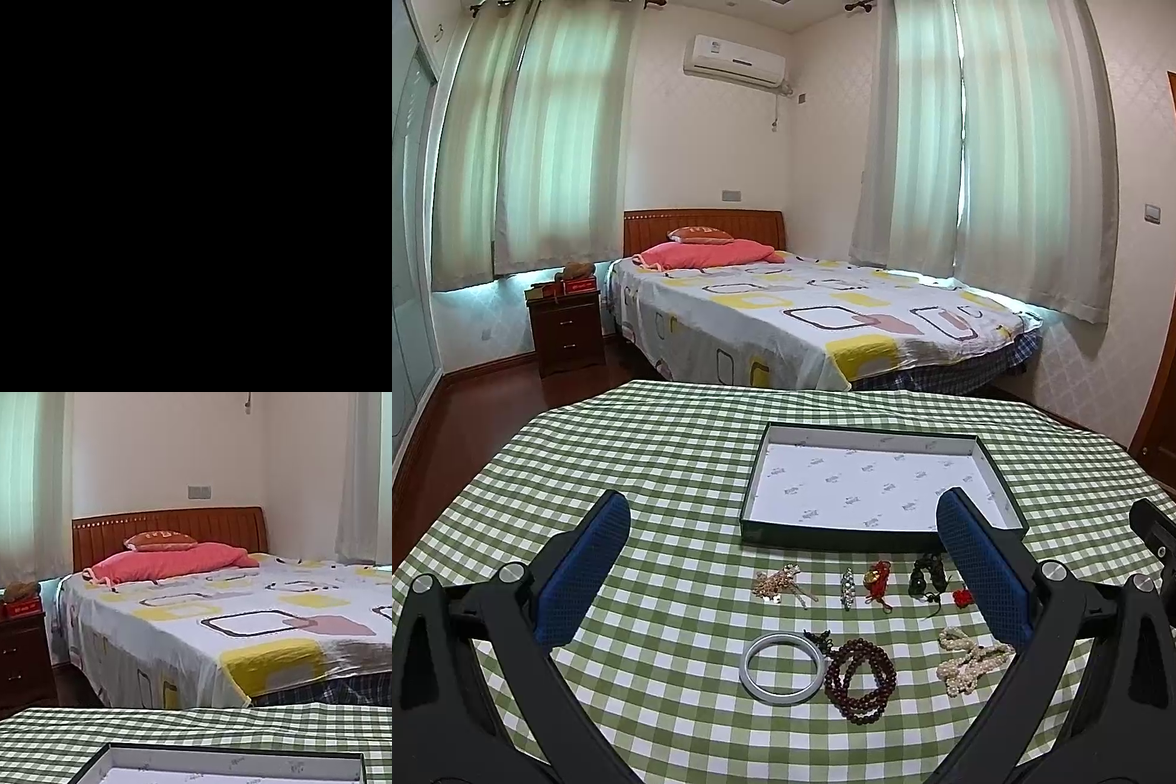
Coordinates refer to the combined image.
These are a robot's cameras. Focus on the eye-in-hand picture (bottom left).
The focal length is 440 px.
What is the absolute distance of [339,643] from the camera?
2.742ft

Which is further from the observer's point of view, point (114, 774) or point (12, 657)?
point (12, 657)

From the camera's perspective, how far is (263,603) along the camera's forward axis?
1246 millimetres

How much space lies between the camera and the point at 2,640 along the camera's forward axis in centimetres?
216.3

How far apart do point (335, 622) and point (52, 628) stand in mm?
1931

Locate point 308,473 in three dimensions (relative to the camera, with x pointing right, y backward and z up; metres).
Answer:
(0.664, -2.687, 0.750)

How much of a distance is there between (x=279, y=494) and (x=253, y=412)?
701 millimetres

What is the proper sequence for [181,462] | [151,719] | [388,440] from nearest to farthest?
[151,719], [388,440], [181,462]

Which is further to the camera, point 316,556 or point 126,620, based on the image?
point 316,556

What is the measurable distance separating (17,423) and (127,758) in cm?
243.2

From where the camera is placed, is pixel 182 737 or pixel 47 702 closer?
pixel 182 737

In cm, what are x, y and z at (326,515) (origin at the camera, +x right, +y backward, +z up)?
(75.0, -256.4, 46.0)

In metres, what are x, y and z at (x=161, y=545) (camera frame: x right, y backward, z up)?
(-0.201, -2.495, 0.241)

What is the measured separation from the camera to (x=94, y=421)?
2651 mm

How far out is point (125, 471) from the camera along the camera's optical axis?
9.136 feet

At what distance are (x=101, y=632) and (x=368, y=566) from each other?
1.397 m

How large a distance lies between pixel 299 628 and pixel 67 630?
1623 millimetres

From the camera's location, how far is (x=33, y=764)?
57.1 cm

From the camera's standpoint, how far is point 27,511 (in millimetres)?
2455

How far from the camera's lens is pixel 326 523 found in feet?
8.419

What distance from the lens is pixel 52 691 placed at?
229.8cm

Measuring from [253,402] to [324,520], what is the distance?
3.844ft

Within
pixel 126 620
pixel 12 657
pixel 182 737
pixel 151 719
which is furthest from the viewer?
pixel 12 657
